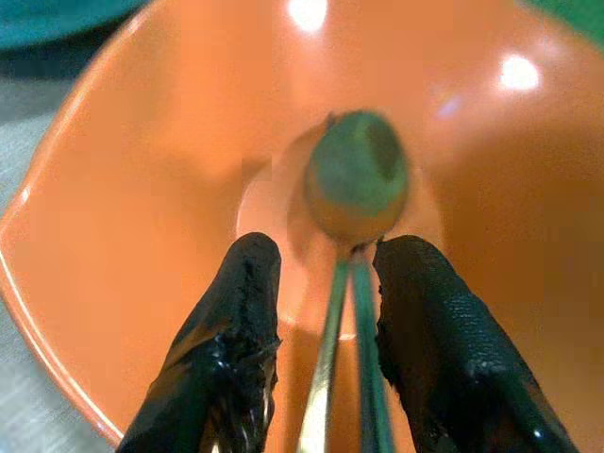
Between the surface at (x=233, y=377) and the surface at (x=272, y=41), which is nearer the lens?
the surface at (x=233, y=377)
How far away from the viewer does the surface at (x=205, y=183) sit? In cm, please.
14.5 cm
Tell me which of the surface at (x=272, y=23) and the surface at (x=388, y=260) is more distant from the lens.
the surface at (x=272, y=23)
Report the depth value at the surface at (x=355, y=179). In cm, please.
14.0 cm
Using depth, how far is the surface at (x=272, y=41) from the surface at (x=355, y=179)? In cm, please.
6.0 cm
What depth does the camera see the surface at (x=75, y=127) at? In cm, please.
10.7 cm
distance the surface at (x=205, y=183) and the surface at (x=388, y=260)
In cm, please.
8.2 cm
